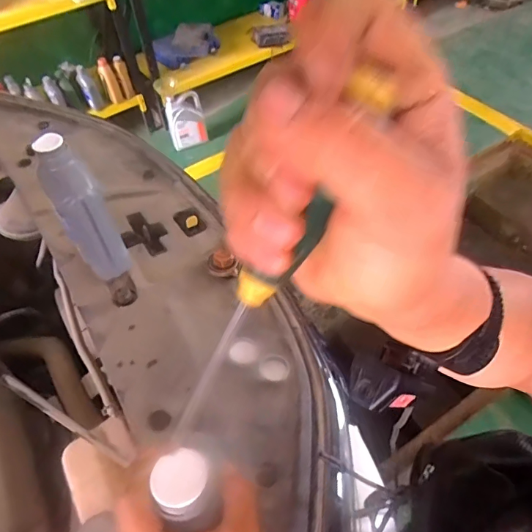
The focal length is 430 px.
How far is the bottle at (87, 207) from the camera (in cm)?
60.6
